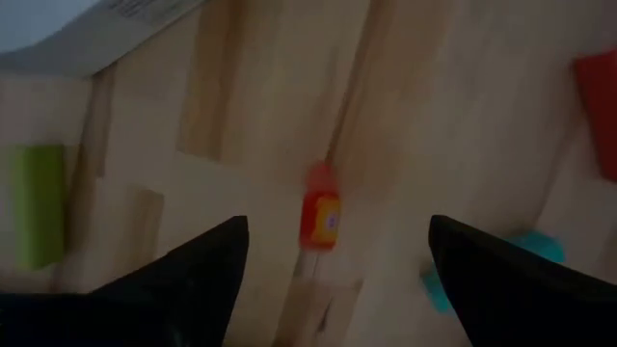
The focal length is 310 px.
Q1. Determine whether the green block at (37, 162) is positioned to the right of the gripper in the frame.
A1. no

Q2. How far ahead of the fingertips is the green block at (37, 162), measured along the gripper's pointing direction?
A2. 0.080 m

